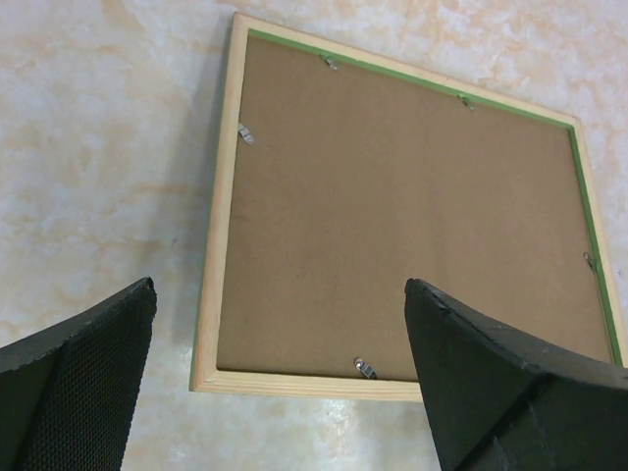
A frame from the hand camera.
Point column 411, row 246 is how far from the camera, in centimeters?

The camera is 45.8 cm from point column 411, row 246.

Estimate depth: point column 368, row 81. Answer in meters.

Depth: 0.450 m.

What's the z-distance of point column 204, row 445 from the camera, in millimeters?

Depth: 377 mm.

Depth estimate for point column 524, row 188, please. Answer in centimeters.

I'd say 51.7 cm.

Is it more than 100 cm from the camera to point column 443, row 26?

No

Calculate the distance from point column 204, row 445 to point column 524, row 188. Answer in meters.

Around 0.447 m.

